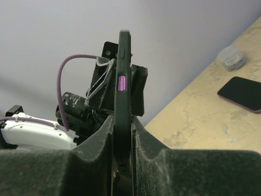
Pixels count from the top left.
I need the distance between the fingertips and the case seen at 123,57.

approximately 5.1 centimetres

